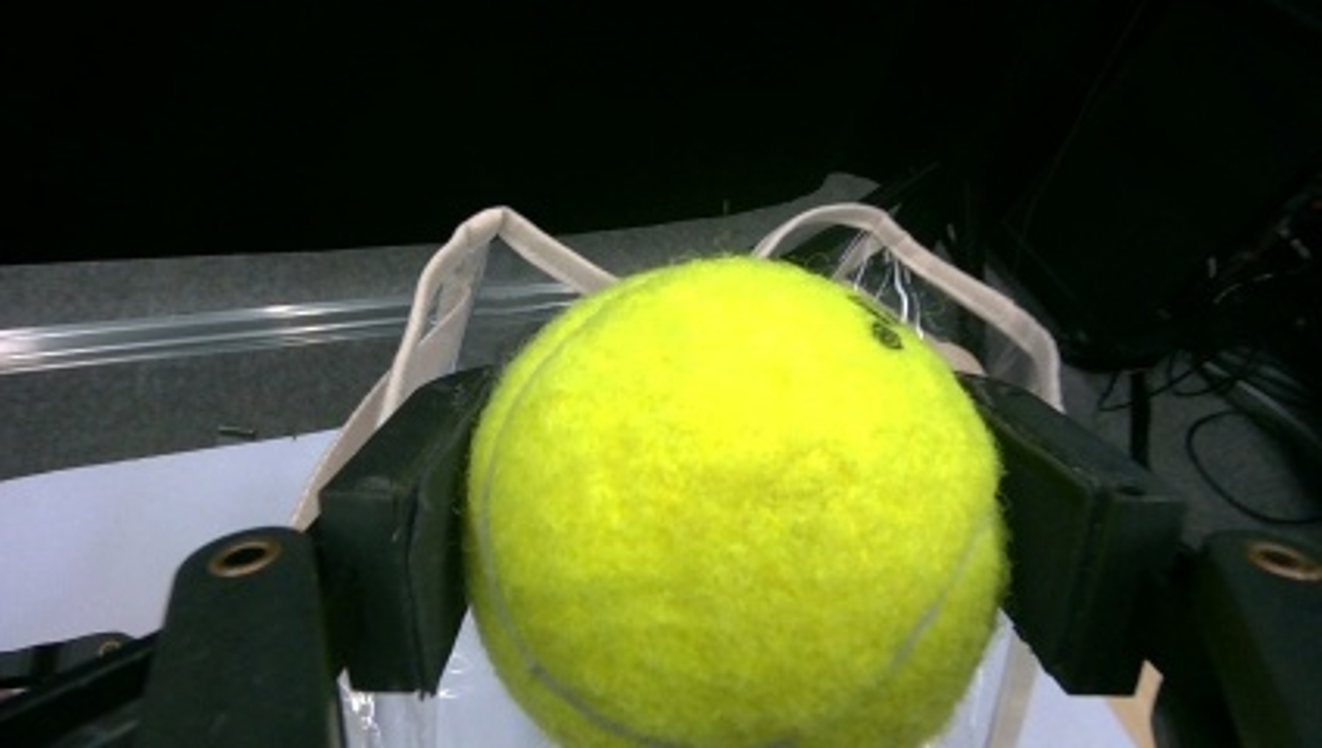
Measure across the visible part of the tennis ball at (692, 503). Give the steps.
Actual size ~ 5.9 cm
Opposite edges: (469, 503), (996, 503)
Size in the image = 996 - 469 = 527 px
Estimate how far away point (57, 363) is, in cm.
111.4
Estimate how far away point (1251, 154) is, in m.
1.11
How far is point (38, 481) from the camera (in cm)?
32.1
